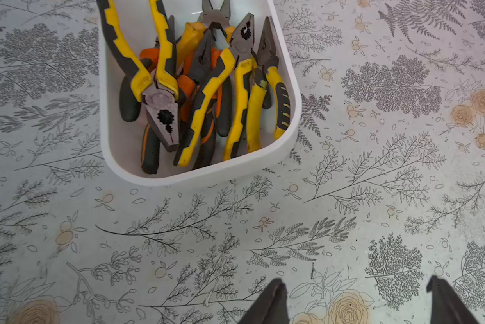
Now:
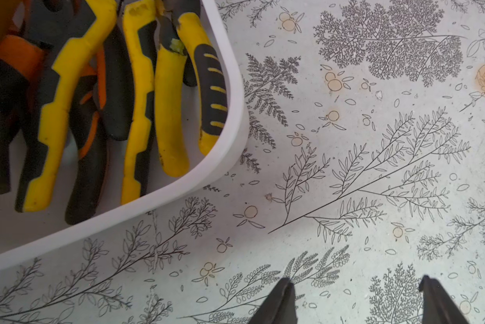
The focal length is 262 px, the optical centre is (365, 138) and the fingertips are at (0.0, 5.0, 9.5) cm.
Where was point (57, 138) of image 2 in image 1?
[199, 127]
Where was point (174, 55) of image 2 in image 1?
[261, 89]
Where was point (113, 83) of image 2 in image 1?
[224, 104]
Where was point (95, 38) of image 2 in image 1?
[223, 78]
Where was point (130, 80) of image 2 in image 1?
[234, 102]
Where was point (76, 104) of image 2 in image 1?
[205, 113]
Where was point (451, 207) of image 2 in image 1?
[430, 199]
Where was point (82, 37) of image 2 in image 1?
[217, 77]
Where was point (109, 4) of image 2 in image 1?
[232, 61]
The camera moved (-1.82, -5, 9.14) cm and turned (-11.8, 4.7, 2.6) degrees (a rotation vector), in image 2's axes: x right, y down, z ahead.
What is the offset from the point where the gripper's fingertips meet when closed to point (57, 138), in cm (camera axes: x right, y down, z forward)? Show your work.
Same point in image 1: (199, 127)
Lens distortion: small
Without the rotation = (199, 127) rotated by (11.8, -4.7, -2.6) degrees = (160, 78)
Disparity in x = 160 - 57 = 103 px
Pixels from centre = 160 - 365 = -205 px
Depth = (focal length * move right - pixels from centre * move ahead) / disparity = (262 * (-1.82) - (-205) * 9.14) / 103 = (-476.84 - (-1873.7)) / 103 = 1396.86 / 103 = 13.6 cm
Right of the camera = (x - centre x) * depth / focal length = (57 - 365) * 13.6 / 262 = -16.0 cm
Down from the camera = (y - centre y) * depth / focal length = (138 - 138) * 13.6 / 262 = 0.0 cm
Offset = (right, down, depth) - fingertips = (-16.0, 0.0, 13.6) - (0.0, 5.0, 9.5) = (-16.0, -5.0, 4.1) cm
Would closing now pinch that exact spot? no
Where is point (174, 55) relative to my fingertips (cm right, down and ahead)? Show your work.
Same point in image 1: (261, 89)
Lens distortion: small
Without the rotation = (261, 89) rotated by (11.8, -4.7, -2.6) degrees = (224, 33)
Disparity in x = 224 - 174 = 50 px
Pixels from centre = 224 - 365 = -141 px
Depth = (focal length * move right - pixels from centre * move ahead) / disparity = (262 * (-1.82) - (-141) * 9.14) / 50 = (-476.84 - (-1288.74)) / 50 = 811.9 / 50 = 16.2 cm
Right of the camera ~ -11.8 cm
Down from the camera ~ -4.9 cm
Offset = (right, down, depth) - fingertips = (-11.8, -4.9, 16.2) - (0.0, 5.0, 9.5) = (-11.8, -9.9, 6.7) cm
Would closing now pinch that exact spot? no
